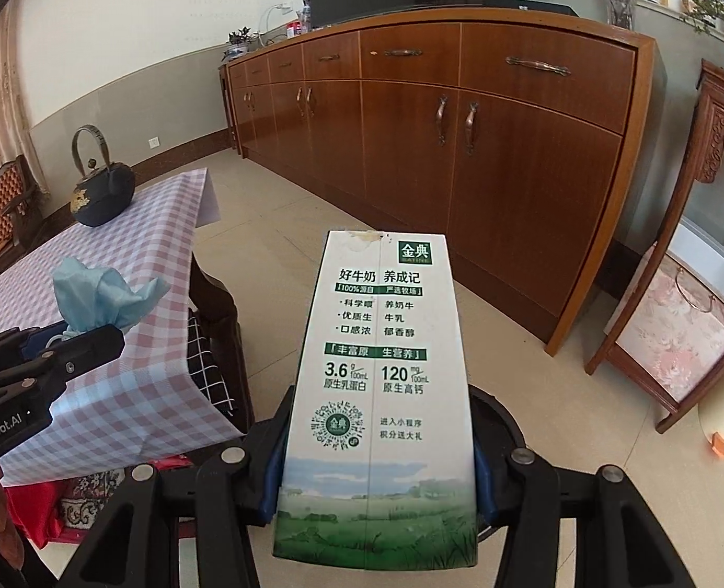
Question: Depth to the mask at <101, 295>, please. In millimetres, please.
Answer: 115

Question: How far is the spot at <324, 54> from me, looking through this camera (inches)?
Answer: 35.3

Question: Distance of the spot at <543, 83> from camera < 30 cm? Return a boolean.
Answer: False

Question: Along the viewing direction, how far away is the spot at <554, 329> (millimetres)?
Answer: 691

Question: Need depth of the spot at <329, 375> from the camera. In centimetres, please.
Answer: 9.5

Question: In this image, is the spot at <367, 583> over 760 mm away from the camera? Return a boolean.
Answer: False

